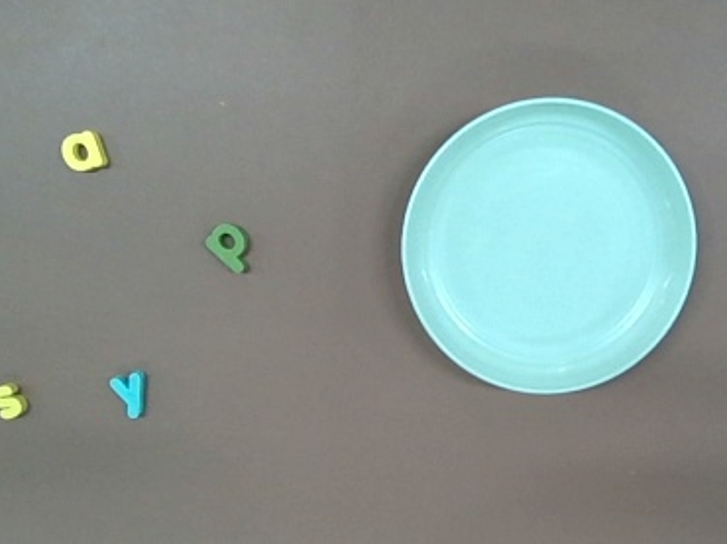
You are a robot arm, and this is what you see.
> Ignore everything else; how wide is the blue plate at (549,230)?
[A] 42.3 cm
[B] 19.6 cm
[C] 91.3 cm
B
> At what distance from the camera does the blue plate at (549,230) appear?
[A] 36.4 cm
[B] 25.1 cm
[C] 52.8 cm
C
